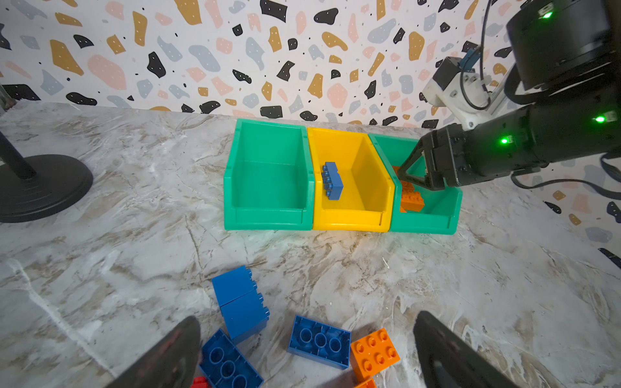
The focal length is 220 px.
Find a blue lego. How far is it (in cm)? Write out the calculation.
Position in the image: (320, 342)
Edge pixels: (292, 333), (349, 351)
Apparent size = sqrt((349 - 292)**2 + (351 - 333)**2) = 60 px
Real size ~ 6.3 cm
Distance = focal length * real size / apparent size = 220 * 6.3 / 60 = 23.1 cm
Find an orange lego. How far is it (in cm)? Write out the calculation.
Position in the image: (374, 353)
Edge pixels: (351, 365), (392, 344)
Apparent size = sqrt((392 - 351)**2 + (365 - 344)**2) = 46 px
Real size ~ 5.0 cm
Distance = focal length * real size / apparent size = 220 * 5.0 / 46 = 23.9 cm
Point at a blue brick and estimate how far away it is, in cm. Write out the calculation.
Position in the image: (333, 183)
Edge pixels: (330, 162), (335, 200)
Apparent size = sqrt((335 - 330)**2 + (200 - 162)**2) = 38 px
Real size ~ 6.9 cm
Distance = focal length * real size / apparent size = 220 * 6.9 / 38 = 39.9 cm
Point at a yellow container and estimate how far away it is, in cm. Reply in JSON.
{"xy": [363, 213], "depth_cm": 32.0}
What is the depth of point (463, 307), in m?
0.302
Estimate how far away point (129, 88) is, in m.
0.467
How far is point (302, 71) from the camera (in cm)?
51.7
